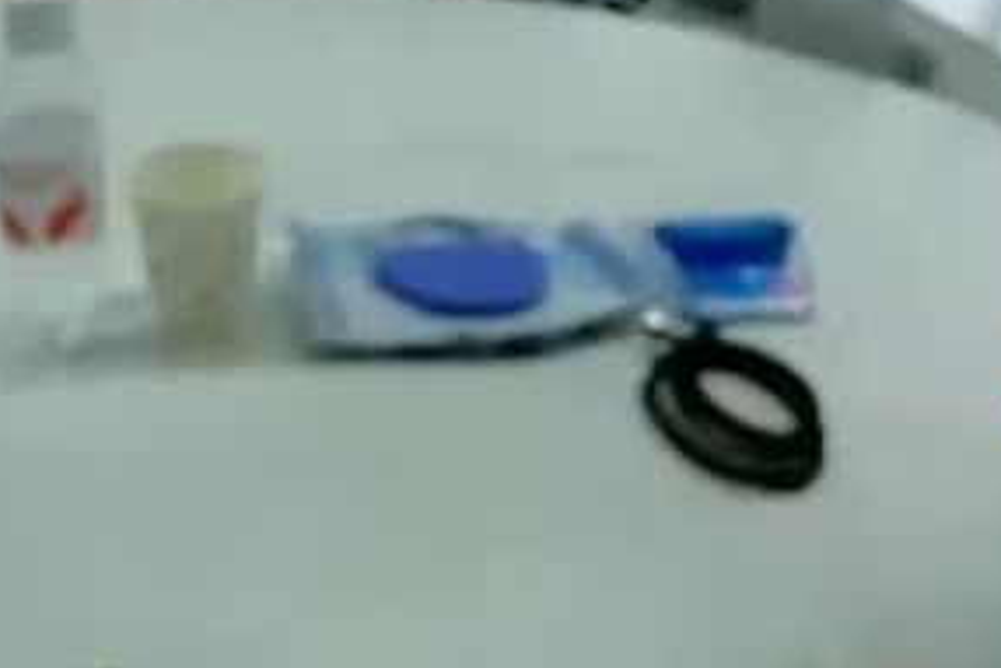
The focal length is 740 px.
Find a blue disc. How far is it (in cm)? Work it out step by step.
Location: (456, 274)
Opposite edges: (376, 276), (547, 276)
Size in pixels = 547 - 376 = 171 px
True size ≈ 10.3 cm
Distance from the camera = focal length · true size / size in pixels = 740 · 10.3 / 171 = 44.6 cm
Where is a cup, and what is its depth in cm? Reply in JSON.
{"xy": [201, 194], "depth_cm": 32.1}
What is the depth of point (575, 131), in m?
0.679
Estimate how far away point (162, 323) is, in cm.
36.5
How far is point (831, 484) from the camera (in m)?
0.366
